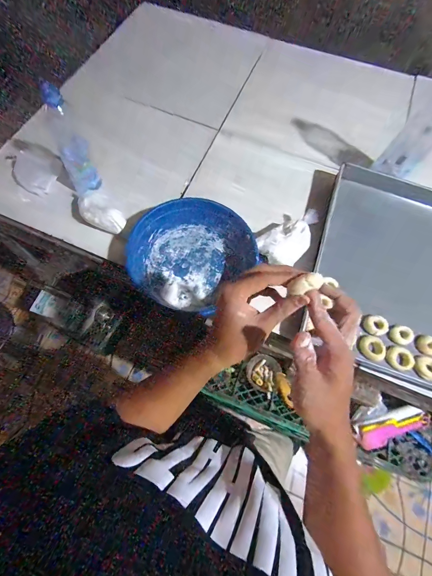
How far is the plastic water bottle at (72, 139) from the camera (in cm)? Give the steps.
Opposite edges: (47, 81), (89, 192)
True size ≈ 24.6 cm
Apparent size = √((89 − 47)² + (192 − 81)²) = 119 px
Focal length ≈ 270 px
Depth = focal length × true size / apparent size = 270 × 24.6 / 119 = 55.8 cm
